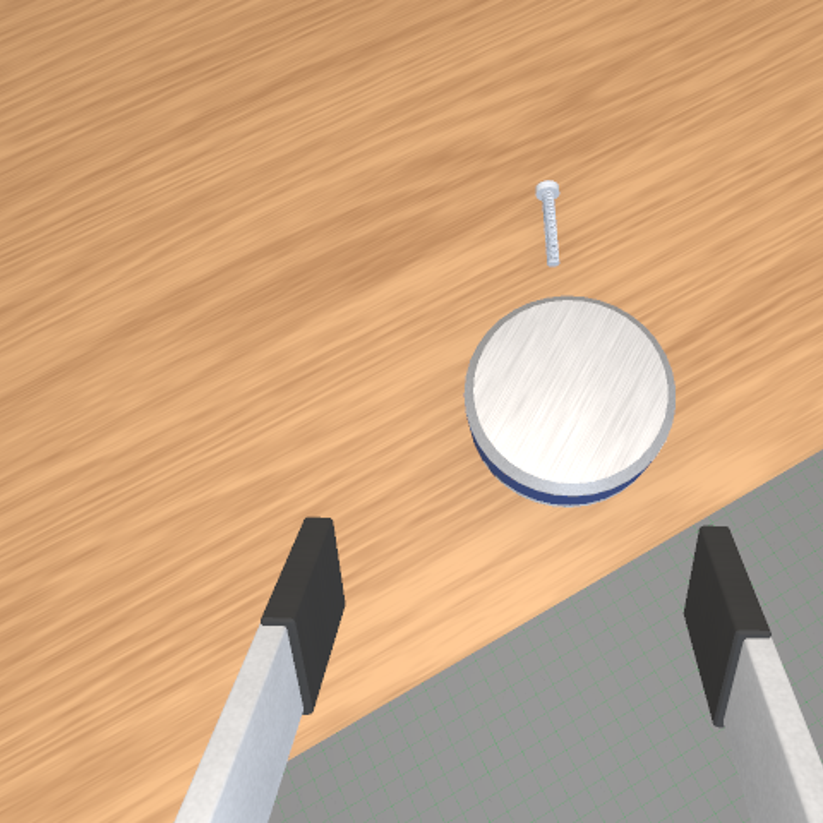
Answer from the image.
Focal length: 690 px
the bolt approach-axis distance ahead of gripper ... 22.2cm.
gap fingertips the can ... 12.6cm.
the bolt in-plane gripper correction ... 1.3cm to the right; 3.2cm up.
sideways alignment to pixel (535,153) ... 0.7cm to the right.
Wrist image vertical direction from the gripper's centerline for pixel (535,153) ... Up.
jaw tip to pixel (455,506) distance ... 14.3cm.
pixel (535,153) ahead of fingertips along the tool axis ... 25.1cm.
